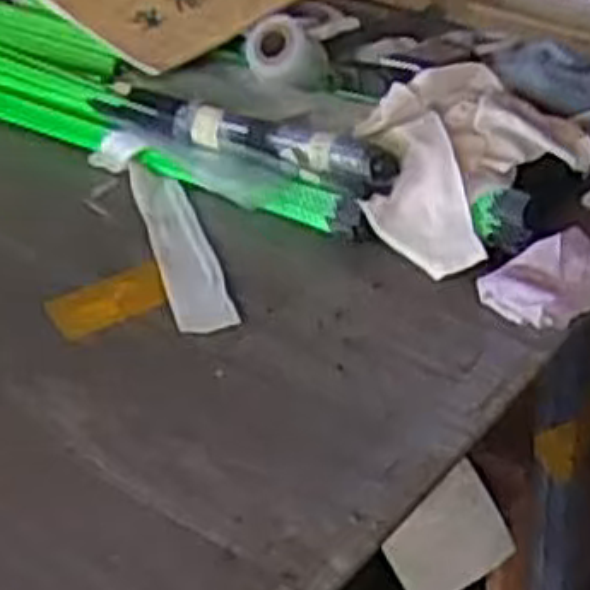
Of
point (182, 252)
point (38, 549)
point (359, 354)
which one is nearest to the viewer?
point (38, 549)

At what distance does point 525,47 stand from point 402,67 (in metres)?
0.132

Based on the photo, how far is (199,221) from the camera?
3.033 feet

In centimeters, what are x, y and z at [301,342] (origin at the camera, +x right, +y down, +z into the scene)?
(0.5, 3.2, 79.7)

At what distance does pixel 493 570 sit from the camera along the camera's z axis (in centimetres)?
111.3

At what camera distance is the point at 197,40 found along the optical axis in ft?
3.550

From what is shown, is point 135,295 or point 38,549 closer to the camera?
point 38,549

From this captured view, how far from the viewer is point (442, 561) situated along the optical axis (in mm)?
1126

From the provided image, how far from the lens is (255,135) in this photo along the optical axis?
923mm

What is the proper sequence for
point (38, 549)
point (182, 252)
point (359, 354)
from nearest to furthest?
point (38, 549) → point (359, 354) → point (182, 252)

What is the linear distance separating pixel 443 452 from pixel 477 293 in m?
0.151

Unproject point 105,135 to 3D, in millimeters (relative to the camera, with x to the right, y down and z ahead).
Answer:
(-152, -129, 1003)

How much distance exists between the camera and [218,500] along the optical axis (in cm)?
69.4

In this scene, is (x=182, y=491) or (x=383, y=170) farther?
(x=383, y=170)

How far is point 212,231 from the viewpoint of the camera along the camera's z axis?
91.8 centimetres

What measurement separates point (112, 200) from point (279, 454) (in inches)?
12.68

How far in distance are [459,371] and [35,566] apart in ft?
0.912

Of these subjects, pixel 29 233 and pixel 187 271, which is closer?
pixel 187 271

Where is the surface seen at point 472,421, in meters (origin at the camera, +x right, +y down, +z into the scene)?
(0.109, 0.078, 0.724)

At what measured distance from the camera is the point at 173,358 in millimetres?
806

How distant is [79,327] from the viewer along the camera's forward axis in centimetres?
83.6

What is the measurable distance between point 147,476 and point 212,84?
15.85 inches

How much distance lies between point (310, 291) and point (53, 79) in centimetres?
35.1
